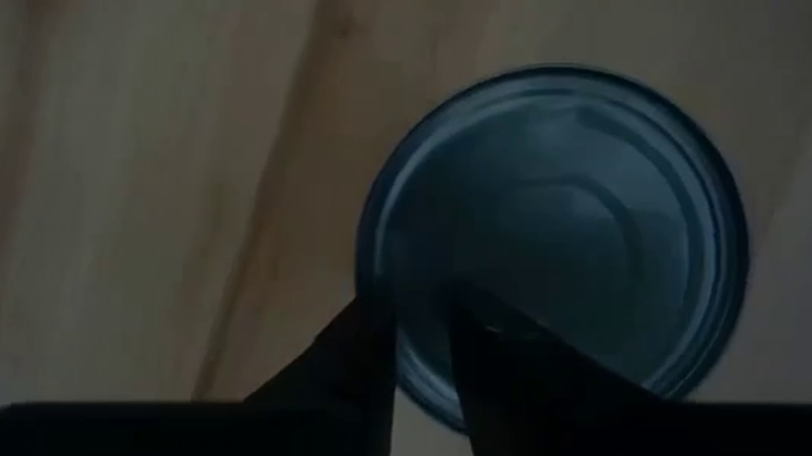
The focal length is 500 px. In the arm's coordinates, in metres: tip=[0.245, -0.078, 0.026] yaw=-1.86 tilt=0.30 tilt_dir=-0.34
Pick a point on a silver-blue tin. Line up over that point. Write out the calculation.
Silver-blue tin: pixel (558, 237)
Where the gripper would land: (426, 305)
Error right in the image ≈ 0.027 m
Error up in the image ≈ 0.014 m
Image right, in the arm's axes = (cos(yaw), sin(yaw)) = (cos(-1.86), sin(-1.86)) = (-0.285, -0.958)
Image up, in the arm's axes = (-sin(yaw), cos(yaw)) = (0.958, -0.285)
Move = error right * image right + error up * image up = 0.027 * (-0.285, -0.958) + 0.014 * (0.958, -0.285) = (0.006, -0.030) m
New position = tip + move = (0.245, -0.078) + (0.006, -0.030) = (0.251, -0.108) m
Distance to move = sqrt(0.006^2 + (-0.030)^2) = 0.031 m
Lined up before the move (within 0.02 m)? 0.031 >= 0.02, so no
